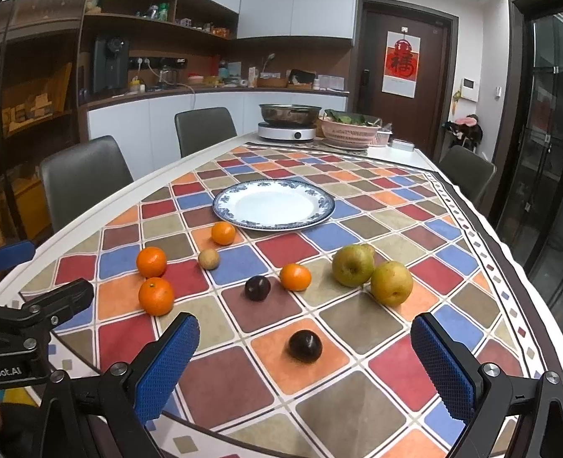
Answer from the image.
Q1. What's the range from the camera to pixel (298, 19) (inches)?
A1. 63.8 inches

Q2. Estimate the real-world distance between pixel (208, 374) and pixel (298, 19). (Unit: inches)
A2. 92.9 inches

Q3. Compute the depth of pixel (406, 389) in camera coordinates. (Unit: inches)
A3. 6.7 inches

Q4. Determine whether pixel (275, 235) is positioned farther from the camera than pixel (140, 141). Write 1 for yes and 0 for no.
A4. 0

Q5. Is it more than 3.9 inches from the camera to pixel (300, 348)? Write 1 for yes and 0 for no.
A5. 1

Q6. Estimate the distance from the camera to pixel (238, 270). (Unit: inches)
A6. 12.4 inches

